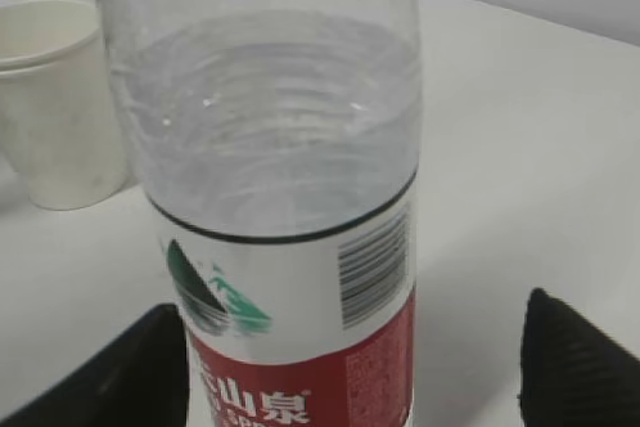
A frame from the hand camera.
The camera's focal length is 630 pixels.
The cup lies roughly 23.3 centimeters from the fingertips.
The bottle sits 2.8 centimeters from the gripper's fingertips.
